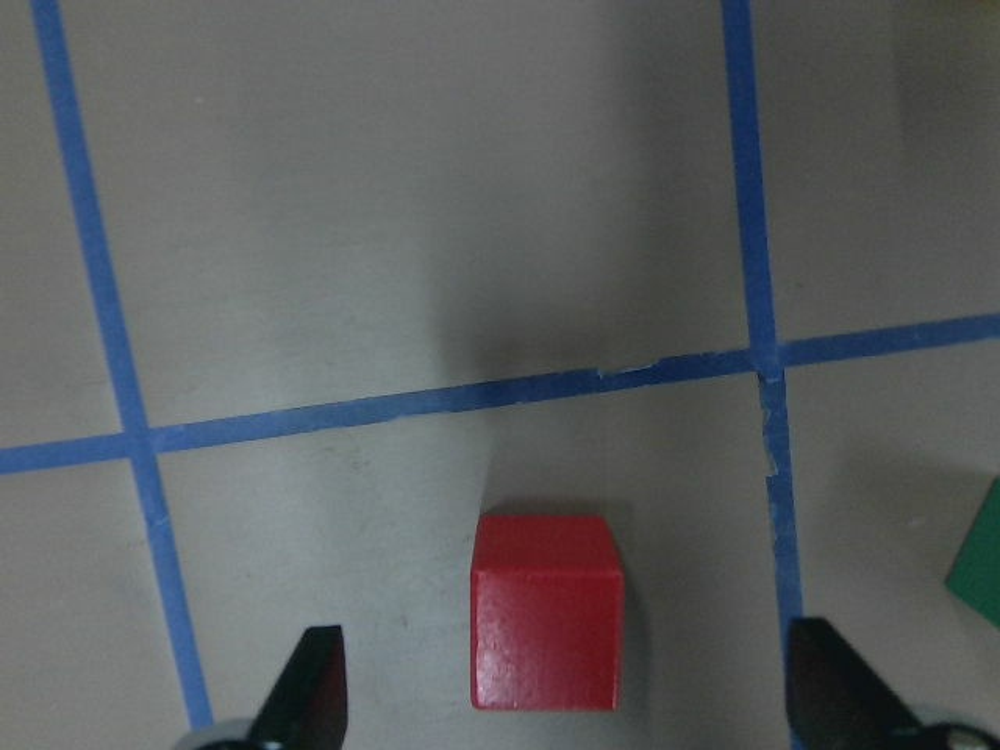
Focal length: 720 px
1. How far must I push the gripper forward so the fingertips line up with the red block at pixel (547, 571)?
7.2 cm
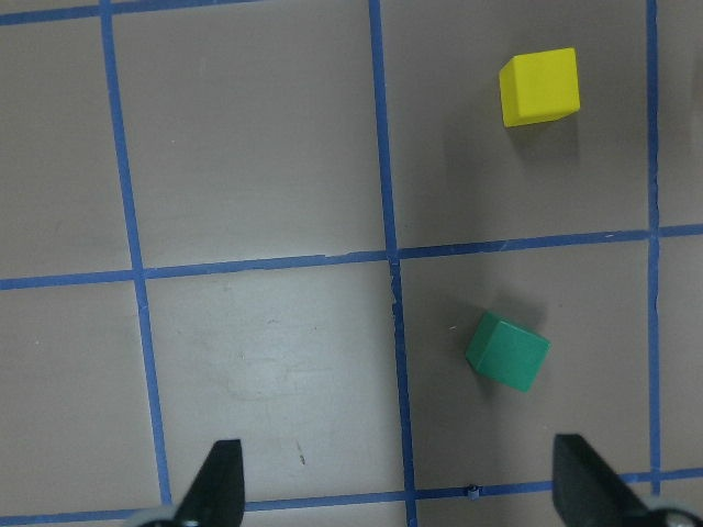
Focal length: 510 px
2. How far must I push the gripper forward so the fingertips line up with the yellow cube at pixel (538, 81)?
27.5 cm
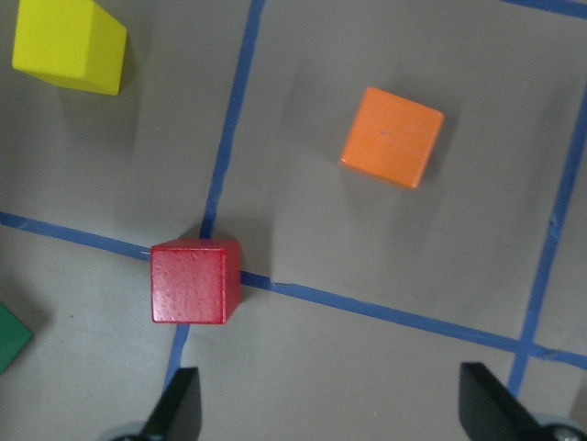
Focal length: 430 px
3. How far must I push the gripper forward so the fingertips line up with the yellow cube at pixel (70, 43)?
12.3 cm
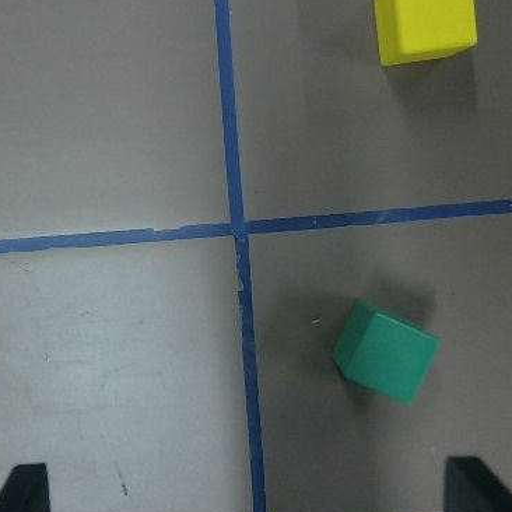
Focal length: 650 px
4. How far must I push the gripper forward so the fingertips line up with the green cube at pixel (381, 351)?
27.2 cm
